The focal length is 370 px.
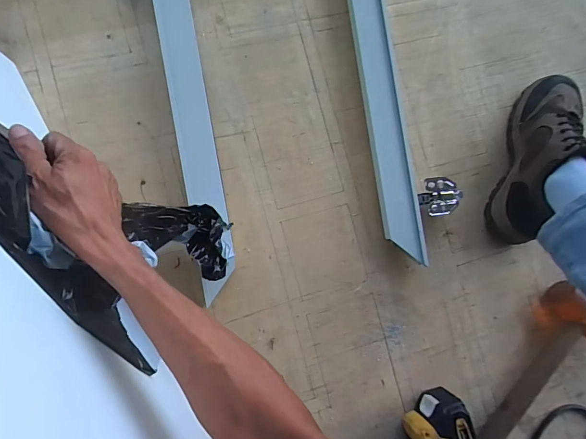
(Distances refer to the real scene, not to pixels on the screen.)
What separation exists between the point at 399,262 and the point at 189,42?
424mm

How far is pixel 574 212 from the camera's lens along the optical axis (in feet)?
1.445

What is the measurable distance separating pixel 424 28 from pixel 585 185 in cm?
31.5

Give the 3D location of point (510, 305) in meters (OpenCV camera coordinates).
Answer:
(0.324, 0.129, 0.582)

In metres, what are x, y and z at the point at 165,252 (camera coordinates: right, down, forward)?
(-0.170, 0.044, 0.483)

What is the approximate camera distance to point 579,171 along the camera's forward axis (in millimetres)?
479

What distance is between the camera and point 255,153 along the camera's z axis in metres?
0.519

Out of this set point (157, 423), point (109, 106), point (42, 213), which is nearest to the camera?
point (42, 213)

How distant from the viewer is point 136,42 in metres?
0.491

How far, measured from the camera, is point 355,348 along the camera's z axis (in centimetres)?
53.2

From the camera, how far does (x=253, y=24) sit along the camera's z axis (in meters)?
0.528

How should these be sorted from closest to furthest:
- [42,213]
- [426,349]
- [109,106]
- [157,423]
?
1. [42,213]
2. [157,423]
3. [109,106]
4. [426,349]

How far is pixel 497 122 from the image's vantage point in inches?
23.63

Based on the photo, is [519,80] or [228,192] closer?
[228,192]

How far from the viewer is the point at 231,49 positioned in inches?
20.47

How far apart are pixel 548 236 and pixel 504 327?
180mm

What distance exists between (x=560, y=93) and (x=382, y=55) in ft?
0.854

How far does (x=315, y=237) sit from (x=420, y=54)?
0.322 m

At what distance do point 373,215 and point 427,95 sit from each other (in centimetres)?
20.1

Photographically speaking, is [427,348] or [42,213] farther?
[427,348]

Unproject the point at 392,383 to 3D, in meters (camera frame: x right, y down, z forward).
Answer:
(0.139, 0.233, 0.540)

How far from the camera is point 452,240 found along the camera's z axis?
0.570 meters

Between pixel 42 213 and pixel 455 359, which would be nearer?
pixel 42 213
